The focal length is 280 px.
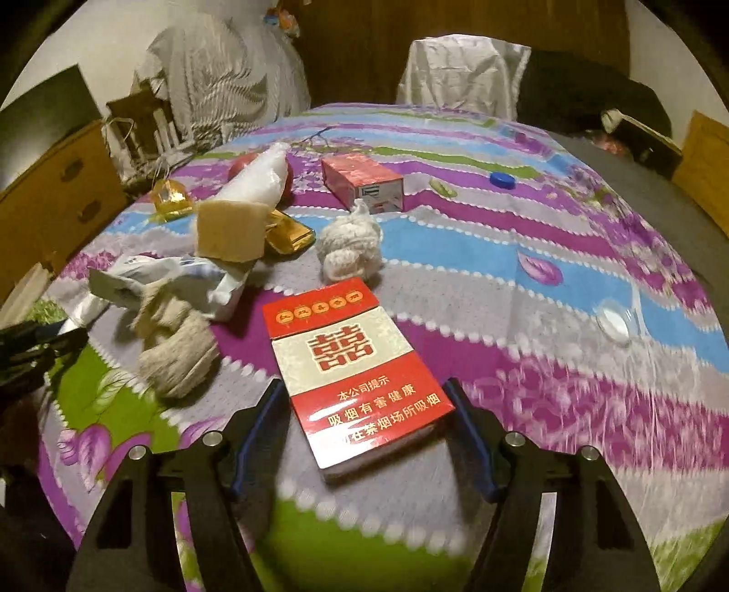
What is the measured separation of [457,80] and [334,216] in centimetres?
139.1

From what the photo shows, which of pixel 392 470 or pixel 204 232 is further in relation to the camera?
pixel 204 232

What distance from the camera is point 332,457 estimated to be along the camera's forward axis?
8.2cm

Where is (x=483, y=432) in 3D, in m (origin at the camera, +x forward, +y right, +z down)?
(0.077, 0.038, 0.039)

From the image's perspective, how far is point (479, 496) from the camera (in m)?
0.087

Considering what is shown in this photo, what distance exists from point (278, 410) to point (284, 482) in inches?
1.22

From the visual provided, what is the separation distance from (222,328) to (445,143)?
519mm

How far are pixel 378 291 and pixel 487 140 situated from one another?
0.556 metres

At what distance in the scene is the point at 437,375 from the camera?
0.132m

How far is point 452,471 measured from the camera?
0.097m

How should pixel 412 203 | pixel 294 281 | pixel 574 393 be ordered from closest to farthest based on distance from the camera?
pixel 574 393, pixel 294 281, pixel 412 203

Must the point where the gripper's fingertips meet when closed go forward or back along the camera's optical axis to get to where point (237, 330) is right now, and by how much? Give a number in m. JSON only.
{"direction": "forward", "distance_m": 0.026}

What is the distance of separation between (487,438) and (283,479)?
0.260 ft

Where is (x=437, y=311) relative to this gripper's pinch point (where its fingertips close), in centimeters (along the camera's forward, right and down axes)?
(3.3, 4.2, -3.6)

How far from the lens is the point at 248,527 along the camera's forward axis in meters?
0.078

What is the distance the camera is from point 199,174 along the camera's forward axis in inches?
16.63

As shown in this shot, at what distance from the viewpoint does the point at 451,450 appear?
10.3 centimetres

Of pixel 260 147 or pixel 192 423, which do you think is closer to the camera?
pixel 192 423

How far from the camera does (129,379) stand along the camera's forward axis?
12.7 centimetres

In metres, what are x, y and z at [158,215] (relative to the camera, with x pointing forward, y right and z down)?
(0.305, -0.296, -0.138)

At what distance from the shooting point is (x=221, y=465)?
6.4 centimetres

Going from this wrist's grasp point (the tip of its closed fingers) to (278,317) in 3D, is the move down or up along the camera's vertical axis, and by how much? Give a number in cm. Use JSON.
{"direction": "up", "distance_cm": 3.4}

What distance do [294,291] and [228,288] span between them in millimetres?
45

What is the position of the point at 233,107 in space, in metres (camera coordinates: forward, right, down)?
(1.034, -0.669, -1.042)

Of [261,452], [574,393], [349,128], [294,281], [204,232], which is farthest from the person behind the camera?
[349,128]

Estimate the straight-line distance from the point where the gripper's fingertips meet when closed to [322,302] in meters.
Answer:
0.046

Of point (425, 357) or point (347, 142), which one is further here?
point (347, 142)
